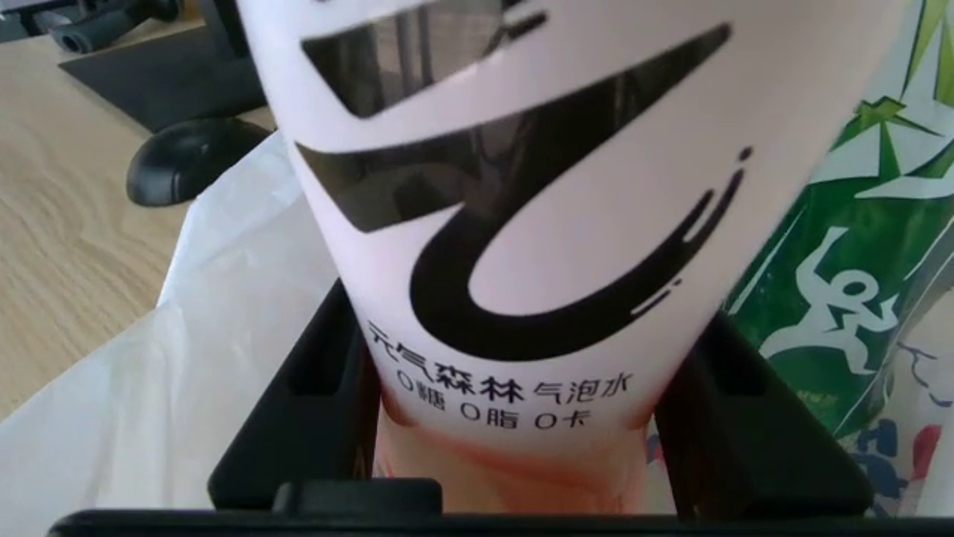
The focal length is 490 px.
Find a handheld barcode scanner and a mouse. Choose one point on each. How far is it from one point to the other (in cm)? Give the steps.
Handheld barcode scanner: at (766, 479), depth ≈ 6.8 cm
Mouse: at (197, 148), depth ≈ 28.5 cm
Offset in the image plane ≈ 23.0 cm
Depth offset = 28.5 − 6.8 = 21.7 cm
Straight-line distance = √(offset in the image plane² + depth offset²) = √(23.0² + 21.7²) = 31.6 cm
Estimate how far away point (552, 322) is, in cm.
6.2
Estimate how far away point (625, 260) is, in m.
0.055
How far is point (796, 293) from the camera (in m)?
0.121
